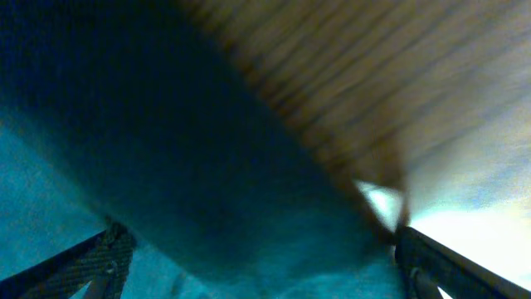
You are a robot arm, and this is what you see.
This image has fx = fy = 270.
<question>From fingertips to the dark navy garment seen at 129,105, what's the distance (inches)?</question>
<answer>The dark navy garment seen at 129,105 is 2.5 inches away.</answer>
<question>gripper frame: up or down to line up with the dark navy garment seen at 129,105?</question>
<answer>To aim directly at the dark navy garment seen at 129,105, the end effector must shift, in its own frame, up.</answer>
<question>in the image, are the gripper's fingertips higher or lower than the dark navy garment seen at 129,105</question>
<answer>The gripper's fingertips are lower in the image.</answer>
